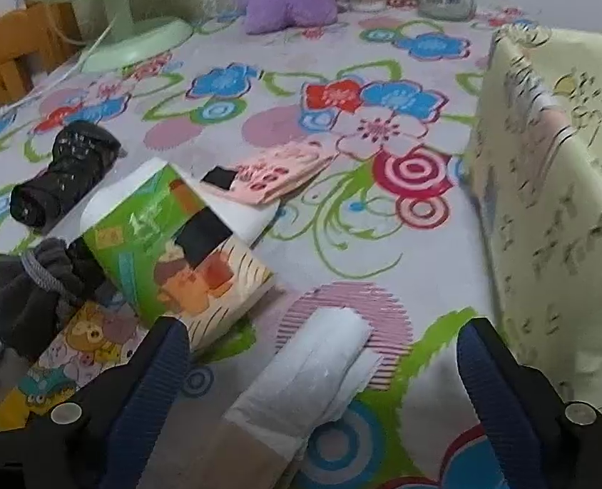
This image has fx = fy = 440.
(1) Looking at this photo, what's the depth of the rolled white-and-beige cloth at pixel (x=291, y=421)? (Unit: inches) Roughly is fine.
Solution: 6 inches
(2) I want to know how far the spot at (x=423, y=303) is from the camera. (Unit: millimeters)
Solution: 188 millimeters
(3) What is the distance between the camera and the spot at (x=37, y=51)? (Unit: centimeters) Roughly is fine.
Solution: 62 centimeters
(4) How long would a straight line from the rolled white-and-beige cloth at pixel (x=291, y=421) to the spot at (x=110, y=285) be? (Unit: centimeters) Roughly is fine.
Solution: 11 centimeters
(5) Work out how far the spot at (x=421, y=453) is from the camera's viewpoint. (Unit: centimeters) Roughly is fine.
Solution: 14 centimeters
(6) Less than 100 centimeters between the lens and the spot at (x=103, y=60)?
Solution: yes
